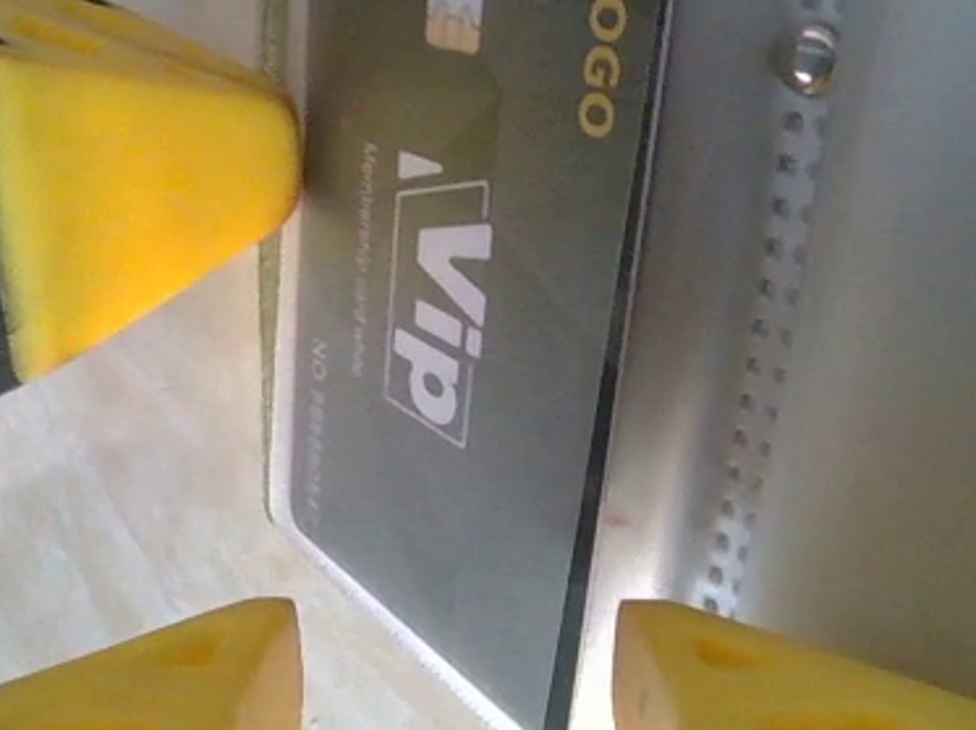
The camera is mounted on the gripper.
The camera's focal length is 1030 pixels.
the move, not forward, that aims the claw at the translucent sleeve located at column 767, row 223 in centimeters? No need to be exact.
3 centimeters to the right and 4 centimeters up
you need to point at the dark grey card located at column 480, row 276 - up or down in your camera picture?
up
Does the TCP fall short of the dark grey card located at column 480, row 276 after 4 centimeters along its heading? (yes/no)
no
